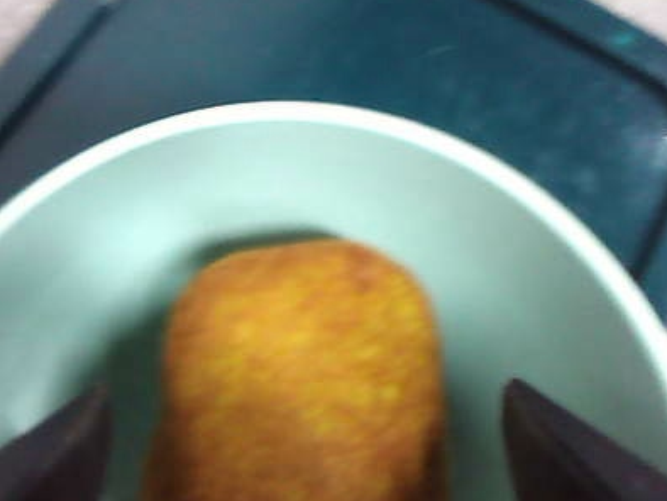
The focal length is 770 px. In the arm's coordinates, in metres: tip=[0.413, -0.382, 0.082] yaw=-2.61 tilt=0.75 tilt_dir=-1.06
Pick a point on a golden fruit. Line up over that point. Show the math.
Golden fruit: at (300, 457)
Spot straight below the gripper: (315, 405)
Error right in the image ≈ -0.003 m
Error up in the image ≈ -0.009 m
Image right, in the arm's axes = (cos(yaw), sin(yaw)) = (cos(-2.61), sin(-2.61)) = (-0.862, -0.507)
Image up, in the arm's axes = (-sin(yaw), cos(yaw)) = (0.507, -0.862)
Move = error right × image right + error up × image up = -0.003 × (-0.862, -0.507) + (-0.009) × (0.507, -0.862) = (-0.002, 0.009) m
Goal = tip + move = (0.413, -0.382) + (-0.002, 0.009) = (0.411, -0.373) m
Length of the move = √((-0.002)² + 0.009²) = 0.009 m
Lined up to begin with (within 0.02 m)? 0.009 < 0.02, so yes
